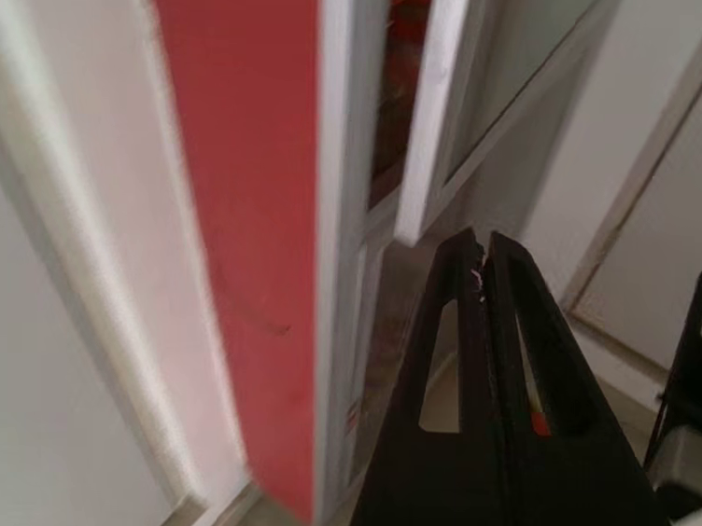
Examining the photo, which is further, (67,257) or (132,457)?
(132,457)

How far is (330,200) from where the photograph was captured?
0.465 m

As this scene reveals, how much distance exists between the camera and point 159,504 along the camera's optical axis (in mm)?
937

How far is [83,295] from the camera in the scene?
0.613m

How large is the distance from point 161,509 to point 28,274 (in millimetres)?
541

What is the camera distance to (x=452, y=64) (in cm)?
37.4

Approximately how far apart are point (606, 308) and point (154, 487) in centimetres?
103.5

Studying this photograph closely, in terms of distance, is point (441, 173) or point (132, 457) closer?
point (441, 173)

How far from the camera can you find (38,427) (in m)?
0.652

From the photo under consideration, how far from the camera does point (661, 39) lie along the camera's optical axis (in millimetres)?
958

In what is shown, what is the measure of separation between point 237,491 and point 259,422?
0.288m

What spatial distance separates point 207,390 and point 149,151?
1.227 ft

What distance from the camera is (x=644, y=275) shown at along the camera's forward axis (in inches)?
50.20

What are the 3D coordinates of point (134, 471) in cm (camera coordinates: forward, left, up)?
(84.0, 28.6, -27.8)

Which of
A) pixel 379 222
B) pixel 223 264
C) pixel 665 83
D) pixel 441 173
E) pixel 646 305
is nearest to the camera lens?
pixel 441 173

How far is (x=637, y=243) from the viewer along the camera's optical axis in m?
1.232

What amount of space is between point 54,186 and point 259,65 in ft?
0.690

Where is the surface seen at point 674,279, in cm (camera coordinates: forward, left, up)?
(123.5, -69.5, -3.4)

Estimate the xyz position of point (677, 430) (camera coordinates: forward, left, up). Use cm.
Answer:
(50.4, -28.8, -14.9)

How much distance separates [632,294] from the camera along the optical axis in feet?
4.330

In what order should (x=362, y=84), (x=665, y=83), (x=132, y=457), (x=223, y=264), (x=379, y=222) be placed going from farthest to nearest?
(x=665, y=83)
(x=132, y=457)
(x=223, y=264)
(x=379, y=222)
(x=362, y=84)

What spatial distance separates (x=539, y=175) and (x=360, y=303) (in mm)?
636
